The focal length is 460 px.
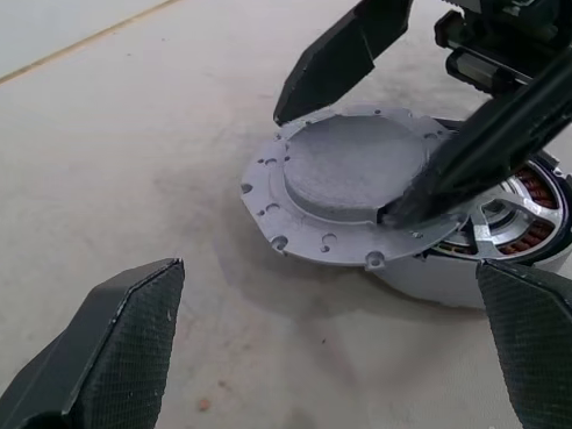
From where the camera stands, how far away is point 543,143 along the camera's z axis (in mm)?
153

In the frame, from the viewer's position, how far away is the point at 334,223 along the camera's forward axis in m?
0.162

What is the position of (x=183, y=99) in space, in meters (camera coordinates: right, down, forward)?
(-0.060, -0.068, 0.272)

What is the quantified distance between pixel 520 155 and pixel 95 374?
5.60 inches

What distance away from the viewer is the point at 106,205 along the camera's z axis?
209mm

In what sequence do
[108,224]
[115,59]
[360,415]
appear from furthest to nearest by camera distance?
[115,59]
[108,224]
[360,415]

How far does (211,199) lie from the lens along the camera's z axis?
0.696 ft

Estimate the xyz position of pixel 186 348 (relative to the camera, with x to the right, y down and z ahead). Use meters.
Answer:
(-0.035, 0.047, 0.158)

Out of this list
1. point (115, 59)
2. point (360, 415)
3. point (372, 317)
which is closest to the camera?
point (360, 415)

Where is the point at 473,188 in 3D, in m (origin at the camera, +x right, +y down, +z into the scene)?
(0.062, -0.008, 0.150)

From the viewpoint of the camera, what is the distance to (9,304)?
17.2cm

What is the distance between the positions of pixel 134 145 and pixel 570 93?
0.194 meters

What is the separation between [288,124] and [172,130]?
0.265 feet

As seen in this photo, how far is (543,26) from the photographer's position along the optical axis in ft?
0.497

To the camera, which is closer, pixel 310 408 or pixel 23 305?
pixel 310 408

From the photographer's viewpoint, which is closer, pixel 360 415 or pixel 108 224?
pixel 360 415

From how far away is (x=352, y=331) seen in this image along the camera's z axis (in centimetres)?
16.3

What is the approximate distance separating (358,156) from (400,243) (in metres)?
0.041

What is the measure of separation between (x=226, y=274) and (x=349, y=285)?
0.159 ft

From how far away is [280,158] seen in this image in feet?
0.615

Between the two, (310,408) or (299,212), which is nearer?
(310,408)

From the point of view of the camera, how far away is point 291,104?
196 mm
